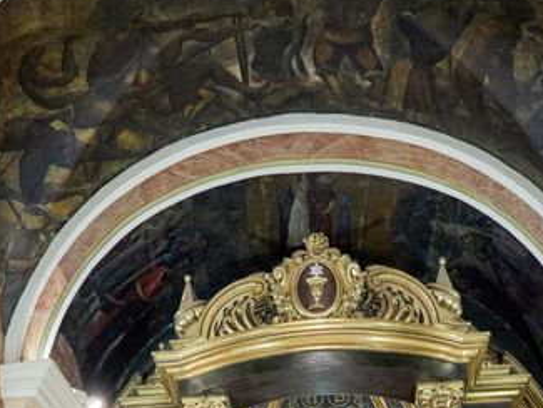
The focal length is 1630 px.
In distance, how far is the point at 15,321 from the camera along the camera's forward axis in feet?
45.5

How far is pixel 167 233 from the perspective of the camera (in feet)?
52.9

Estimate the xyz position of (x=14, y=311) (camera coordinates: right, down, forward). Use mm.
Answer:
(-2189, 917, 13910)

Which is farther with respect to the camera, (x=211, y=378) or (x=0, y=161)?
(x=211, y=378)

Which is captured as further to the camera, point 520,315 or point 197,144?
point 520,315

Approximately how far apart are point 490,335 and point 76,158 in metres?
4.90

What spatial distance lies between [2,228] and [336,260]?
376cm

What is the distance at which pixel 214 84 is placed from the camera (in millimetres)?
13726

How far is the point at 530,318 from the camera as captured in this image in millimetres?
16691

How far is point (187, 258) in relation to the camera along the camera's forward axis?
55.4 feet

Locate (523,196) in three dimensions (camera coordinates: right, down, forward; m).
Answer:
(2.16, -0.06, 13.96)

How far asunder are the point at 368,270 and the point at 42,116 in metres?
4.38

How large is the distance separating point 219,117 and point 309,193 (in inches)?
88.3

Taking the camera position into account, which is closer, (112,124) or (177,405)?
(112,124)

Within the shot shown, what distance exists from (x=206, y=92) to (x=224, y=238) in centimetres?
326

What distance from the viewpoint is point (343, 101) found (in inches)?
560

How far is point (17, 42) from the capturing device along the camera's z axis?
39.5 ft

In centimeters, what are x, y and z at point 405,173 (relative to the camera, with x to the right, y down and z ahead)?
(123, -28, 1503)

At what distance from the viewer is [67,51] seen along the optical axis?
1248 cm

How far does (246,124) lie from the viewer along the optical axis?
1441 centimetres

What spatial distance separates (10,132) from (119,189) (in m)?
1.54
